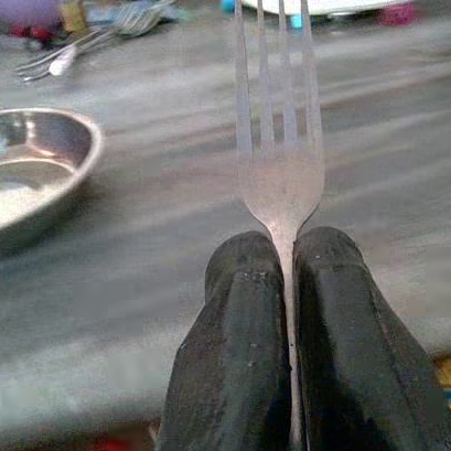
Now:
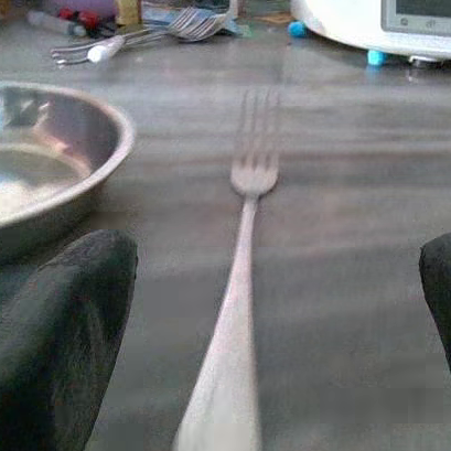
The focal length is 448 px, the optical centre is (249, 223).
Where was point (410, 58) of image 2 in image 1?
[329, 16]
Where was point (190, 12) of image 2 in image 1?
[129, 7]
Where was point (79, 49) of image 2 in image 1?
[40, 63]
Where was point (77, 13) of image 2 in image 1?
[28, 29]
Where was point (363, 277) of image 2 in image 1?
hidden
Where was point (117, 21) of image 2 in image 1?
[66, 28]
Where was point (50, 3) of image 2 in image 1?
[0, 22]
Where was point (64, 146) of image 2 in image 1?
[52, 152]
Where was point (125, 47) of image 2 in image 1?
[78, 54]
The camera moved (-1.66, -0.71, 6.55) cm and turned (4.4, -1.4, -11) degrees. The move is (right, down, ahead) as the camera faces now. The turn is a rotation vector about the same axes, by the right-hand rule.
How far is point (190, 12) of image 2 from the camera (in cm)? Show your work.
Same point in image 1: (129, 7)
Lens distortion: small
Without the rotation = (129, 7) rotated by (-4.4, 1.4, 11) degrees = (183, 32)
Disparity in y = 32 − 12 = 20 px
Pixels from centre = 32 − 223 = -191 px
Depth = (focal length × move down − pixels from centre × move ahead) ÷ disparity = (448 × (-0.71) − (-191) × 6.55) ÷ 20 = (-318.08 − (-1251.05)) ÷ 20 = 932.97 ÷ 20 = 46.6 cm
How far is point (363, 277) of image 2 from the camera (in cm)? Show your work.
Same point in image 1: hidden, so can't triangulate
Depth ≈ 15.3 cm
